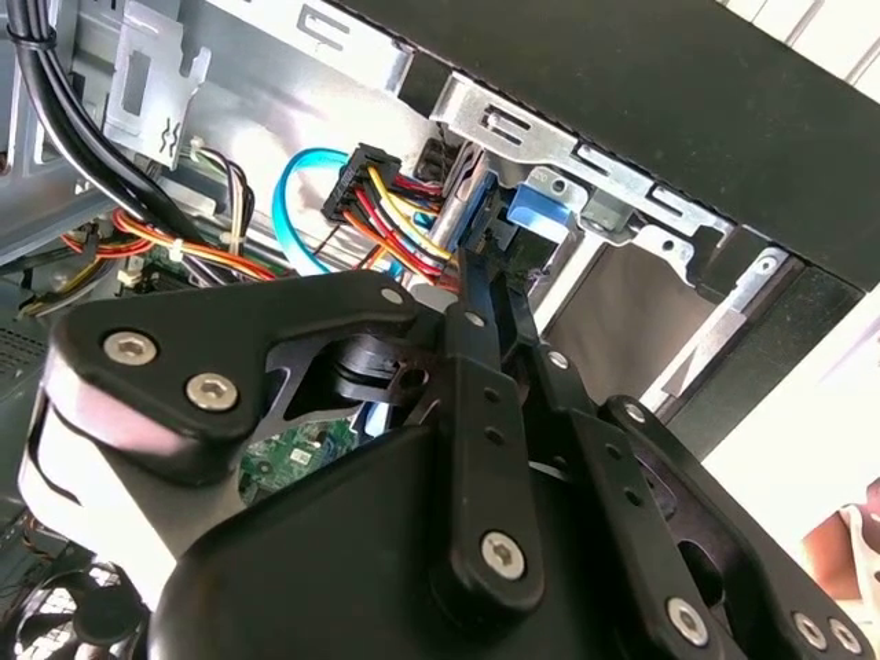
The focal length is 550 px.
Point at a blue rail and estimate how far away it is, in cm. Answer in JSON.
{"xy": [532, 205], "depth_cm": 14.8}
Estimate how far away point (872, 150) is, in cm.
12.4
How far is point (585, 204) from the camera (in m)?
0.15
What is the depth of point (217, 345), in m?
0.08
